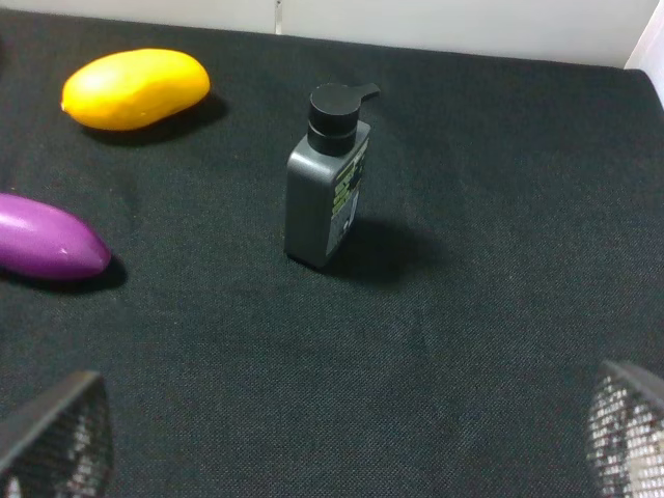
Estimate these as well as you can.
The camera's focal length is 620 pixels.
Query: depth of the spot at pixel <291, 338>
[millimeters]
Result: 429
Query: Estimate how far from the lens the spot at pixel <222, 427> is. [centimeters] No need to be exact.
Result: 38
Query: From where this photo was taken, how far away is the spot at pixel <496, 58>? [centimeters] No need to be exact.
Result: 67
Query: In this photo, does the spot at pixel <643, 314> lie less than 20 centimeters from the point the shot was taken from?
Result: no
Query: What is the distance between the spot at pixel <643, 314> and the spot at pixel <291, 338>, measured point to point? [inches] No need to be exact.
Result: 10
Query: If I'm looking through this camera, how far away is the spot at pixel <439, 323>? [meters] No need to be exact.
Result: 0.45
